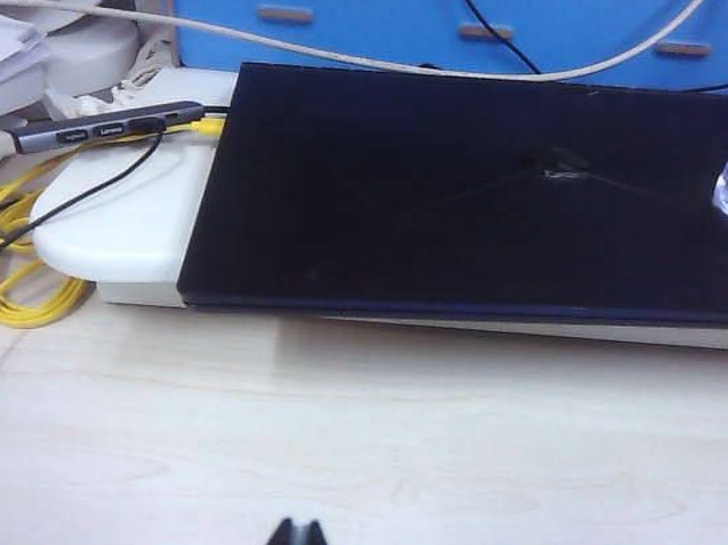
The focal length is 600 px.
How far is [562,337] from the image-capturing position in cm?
34.1

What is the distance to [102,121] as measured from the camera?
33.9 cm

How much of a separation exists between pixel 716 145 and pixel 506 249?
0.615ft

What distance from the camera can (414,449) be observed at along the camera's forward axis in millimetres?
276

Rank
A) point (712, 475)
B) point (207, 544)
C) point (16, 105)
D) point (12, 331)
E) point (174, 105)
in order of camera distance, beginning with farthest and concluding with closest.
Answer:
point (16, 105)
point (174, 105)
point (12, 331)
point (712, 475)
point (207, 544)

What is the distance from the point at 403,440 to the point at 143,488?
0.115 m

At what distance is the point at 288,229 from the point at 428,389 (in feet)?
0.358

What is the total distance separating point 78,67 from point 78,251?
11.07 inches

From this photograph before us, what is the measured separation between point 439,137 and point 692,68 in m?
0.262

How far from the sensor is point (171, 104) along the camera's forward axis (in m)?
0.362

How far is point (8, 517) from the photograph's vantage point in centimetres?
23.6

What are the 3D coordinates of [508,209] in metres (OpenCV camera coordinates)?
(0.069, -0.030, 0.289)

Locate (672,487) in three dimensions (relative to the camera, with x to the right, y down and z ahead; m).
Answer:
(0.138, 0.096, 0.271)

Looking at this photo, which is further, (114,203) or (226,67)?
(226,67)

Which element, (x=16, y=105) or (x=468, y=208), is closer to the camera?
(x=468, y=208)

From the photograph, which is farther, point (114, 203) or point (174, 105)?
point (174, 105)

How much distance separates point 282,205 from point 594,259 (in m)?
0.140

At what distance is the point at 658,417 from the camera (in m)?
0.303

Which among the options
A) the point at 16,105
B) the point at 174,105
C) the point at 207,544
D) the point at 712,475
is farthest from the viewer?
the point at 16,105

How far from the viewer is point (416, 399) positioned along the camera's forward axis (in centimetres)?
29.8

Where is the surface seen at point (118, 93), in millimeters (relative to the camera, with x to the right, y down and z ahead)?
(-172, -125, 427)

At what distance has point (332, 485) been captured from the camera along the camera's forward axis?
0.848 ft

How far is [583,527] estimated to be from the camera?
253 mm
